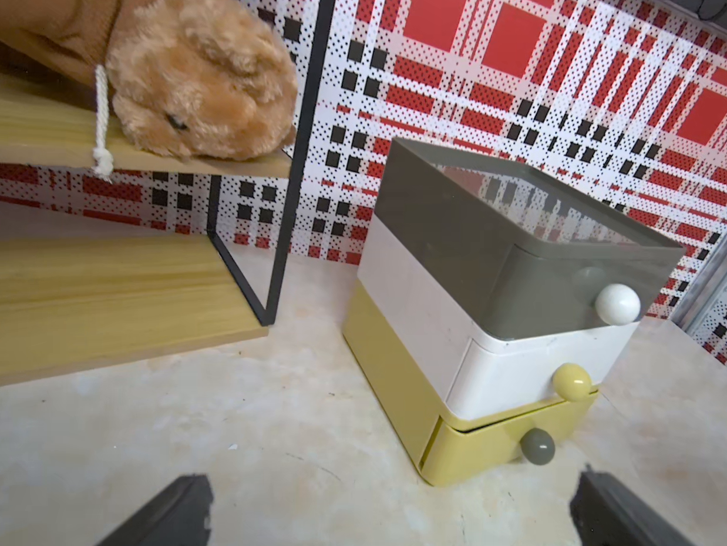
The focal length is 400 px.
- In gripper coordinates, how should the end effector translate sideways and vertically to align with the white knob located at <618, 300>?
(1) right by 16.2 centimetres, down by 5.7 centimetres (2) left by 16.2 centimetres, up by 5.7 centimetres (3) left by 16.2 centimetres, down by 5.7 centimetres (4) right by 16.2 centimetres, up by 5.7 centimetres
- 1
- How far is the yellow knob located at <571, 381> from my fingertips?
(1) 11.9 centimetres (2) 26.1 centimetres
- 2
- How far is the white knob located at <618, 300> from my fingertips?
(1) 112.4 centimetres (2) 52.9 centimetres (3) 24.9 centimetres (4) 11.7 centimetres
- 3
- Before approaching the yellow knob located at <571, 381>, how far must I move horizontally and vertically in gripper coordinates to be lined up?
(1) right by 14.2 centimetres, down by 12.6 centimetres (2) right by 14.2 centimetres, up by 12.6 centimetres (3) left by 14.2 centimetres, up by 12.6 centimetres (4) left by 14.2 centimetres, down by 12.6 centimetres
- 1
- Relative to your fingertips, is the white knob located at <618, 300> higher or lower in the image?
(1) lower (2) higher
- 2
